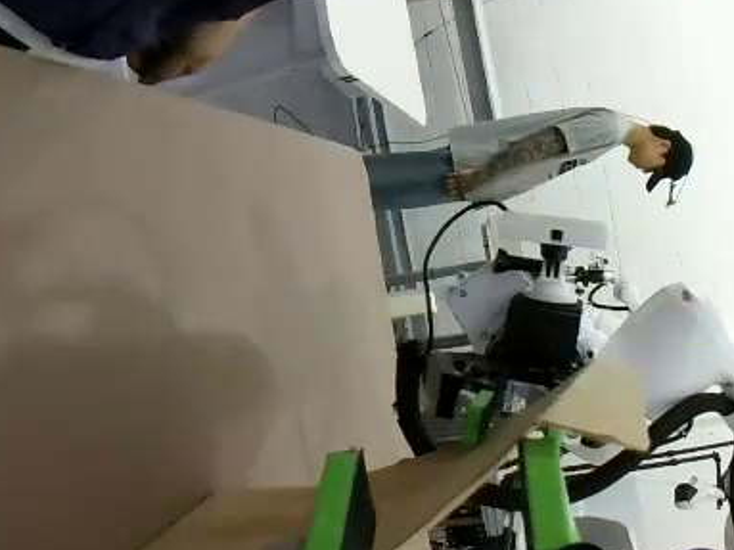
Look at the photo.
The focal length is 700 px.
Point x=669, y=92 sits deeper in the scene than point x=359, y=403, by 2.91 metres.
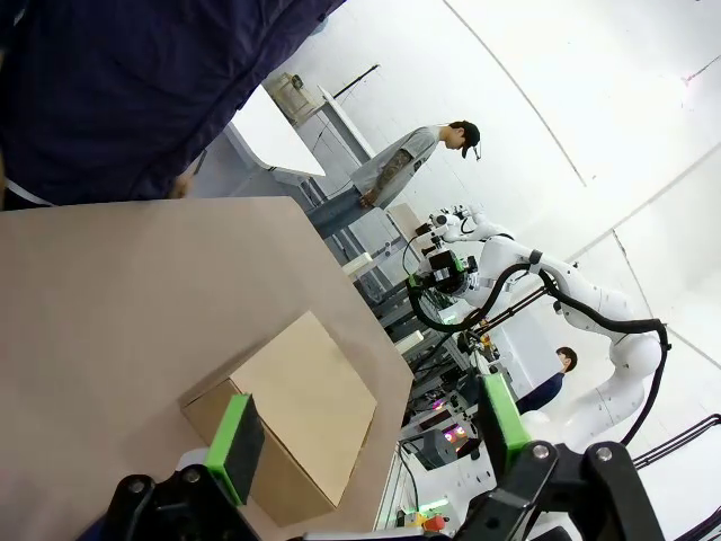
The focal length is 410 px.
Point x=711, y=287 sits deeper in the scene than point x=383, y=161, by 0.76 metres.
